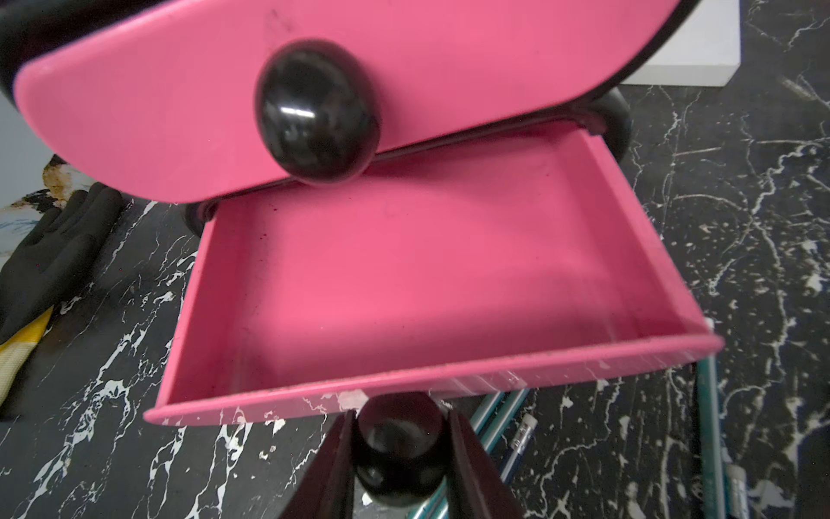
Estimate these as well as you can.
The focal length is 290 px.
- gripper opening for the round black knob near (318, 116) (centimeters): 3.0
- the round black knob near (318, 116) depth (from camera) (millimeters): 69
